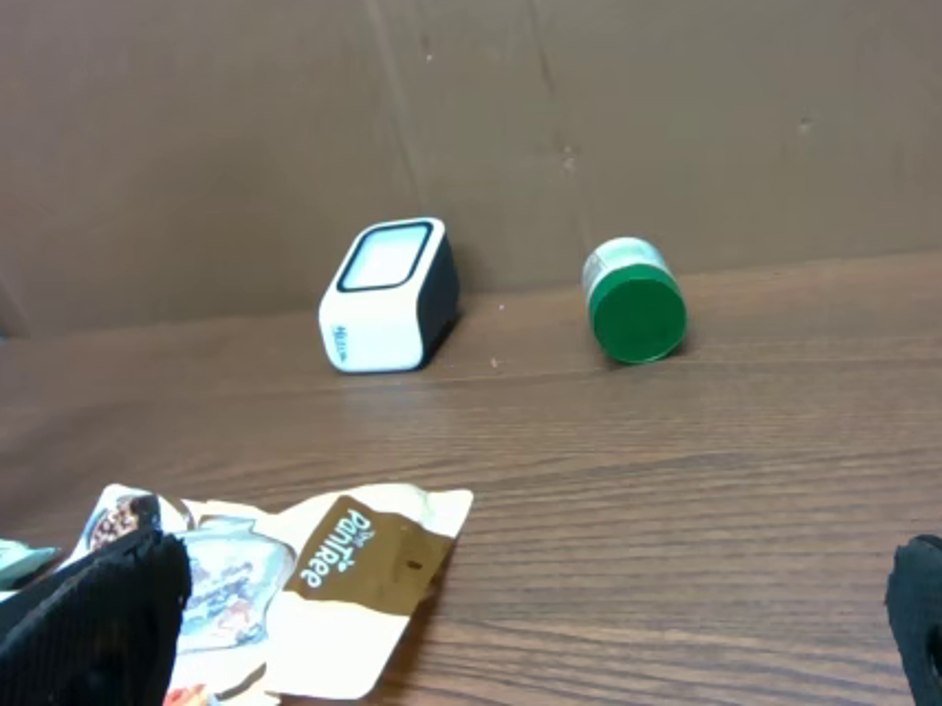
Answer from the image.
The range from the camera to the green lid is 485 mm.
